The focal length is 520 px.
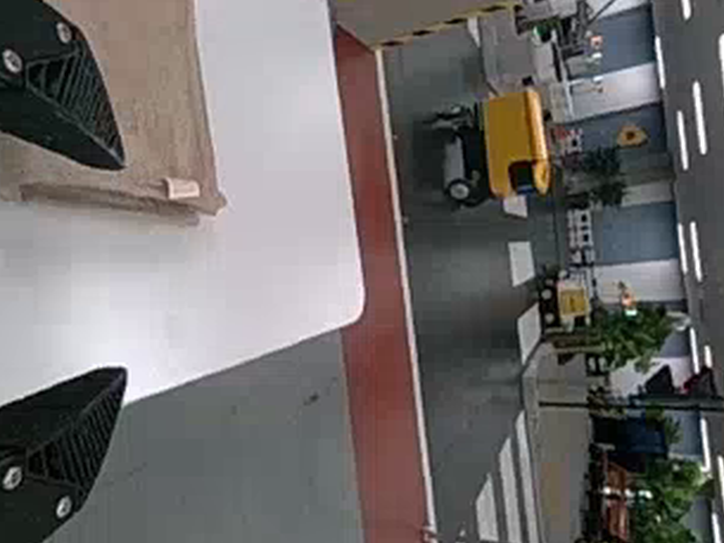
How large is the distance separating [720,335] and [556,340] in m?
3.87

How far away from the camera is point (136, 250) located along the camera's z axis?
33.6cm

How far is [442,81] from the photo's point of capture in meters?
4.61

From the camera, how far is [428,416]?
132.82 inches

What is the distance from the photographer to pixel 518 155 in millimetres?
3905

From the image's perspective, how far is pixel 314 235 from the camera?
555 mm

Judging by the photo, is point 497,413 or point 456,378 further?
point 497,413

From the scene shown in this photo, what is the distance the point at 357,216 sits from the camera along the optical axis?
8.905 ft

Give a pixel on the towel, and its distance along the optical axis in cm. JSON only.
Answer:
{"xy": [148, 91], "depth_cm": 34.1}

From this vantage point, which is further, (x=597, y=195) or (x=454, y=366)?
(x=597, y=195)

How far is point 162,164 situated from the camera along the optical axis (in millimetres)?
344

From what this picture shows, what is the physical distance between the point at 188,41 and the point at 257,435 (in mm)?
1530

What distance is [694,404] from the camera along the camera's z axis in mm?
5742

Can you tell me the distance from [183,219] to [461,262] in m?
4.28

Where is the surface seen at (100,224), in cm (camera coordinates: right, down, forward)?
(-16.6, -3.0, 31.4)

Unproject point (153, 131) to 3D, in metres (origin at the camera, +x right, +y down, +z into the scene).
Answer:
(-0.144, -0.096, 0.341)

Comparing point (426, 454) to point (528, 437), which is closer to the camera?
point (426, 454)

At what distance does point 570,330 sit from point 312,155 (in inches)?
342.14
